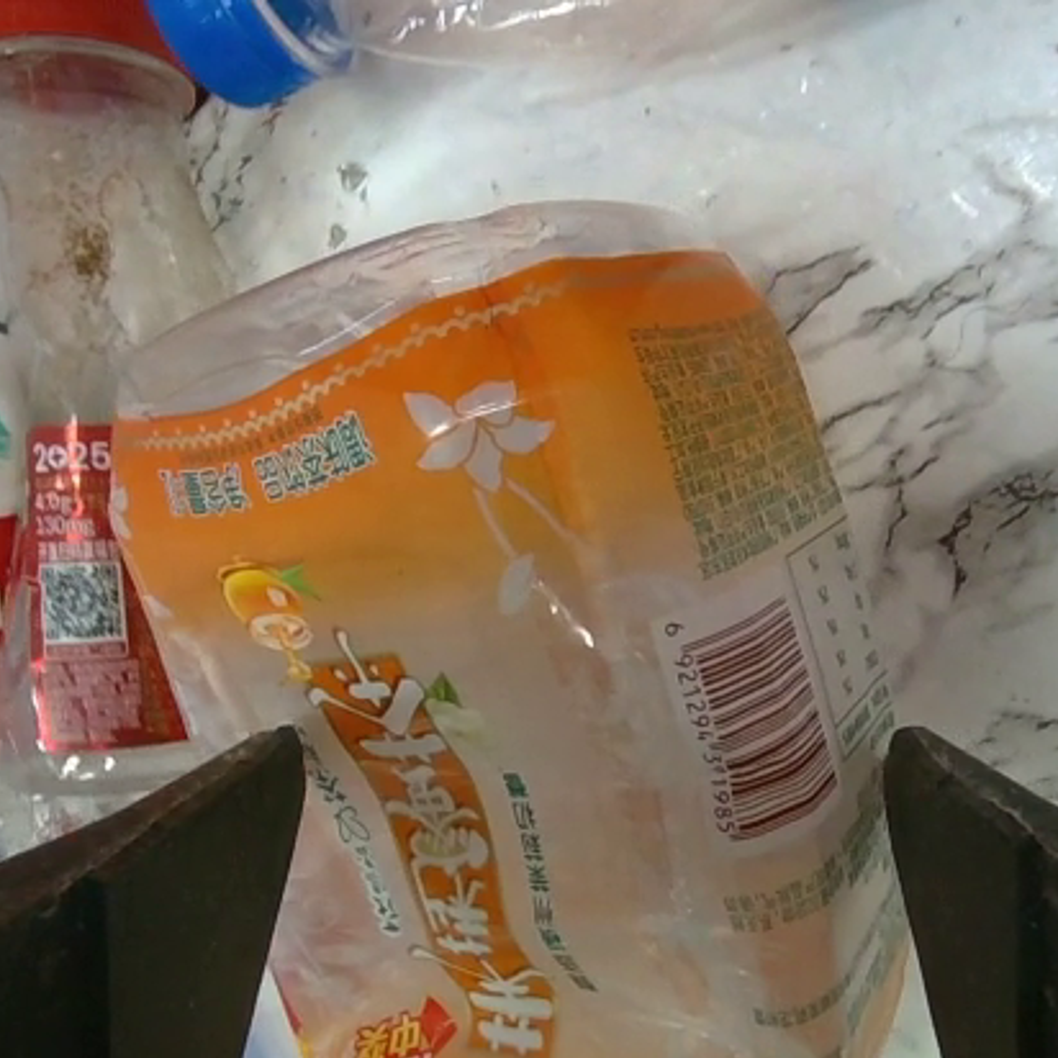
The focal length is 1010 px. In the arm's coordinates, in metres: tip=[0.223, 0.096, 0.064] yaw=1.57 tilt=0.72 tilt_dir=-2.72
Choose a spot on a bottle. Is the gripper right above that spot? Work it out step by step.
Bottle: pixel (80, 96)
Spot straight below the gripper: (600, 755)
Gap right in the picture ≈ -0.103 m
Gap up in the picture ≈ 0.106 m
Picture right, in the arm's axes = (cos(yaw), sin(yaw)) = (cos(1.57), sin(1.57)) = (0.001, 1.000)
Picture up, in the arm's axes = (-sin(yaw), cos(yaw)) = (-1.000, 0.001)
Move = gap right × picture right + gap up × picture up = -0.103 × (0.001, 1.000) + 0.106 × (-1.000, 0.001) = (-0.106, -0.103) m
New position = tip + move = (0.223, 0.096) + (-0.106, -0.103) = (0.117, -0.007) m
Distance to move = √((-0.106)² + (-0.103)²) = 0.148 m
Lined up (within 0.02 m)? 0.148 ≥ 0.02, so no
